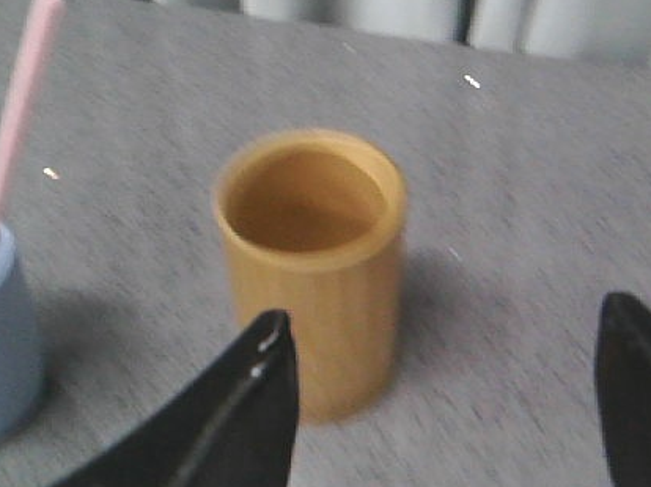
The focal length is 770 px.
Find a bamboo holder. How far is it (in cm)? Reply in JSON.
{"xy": [316, 269], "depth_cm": 29.8}
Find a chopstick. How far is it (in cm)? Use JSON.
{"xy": [13, 126], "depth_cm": 30.5}
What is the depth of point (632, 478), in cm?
9.8
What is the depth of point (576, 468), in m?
0.378
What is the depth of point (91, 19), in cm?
64.2
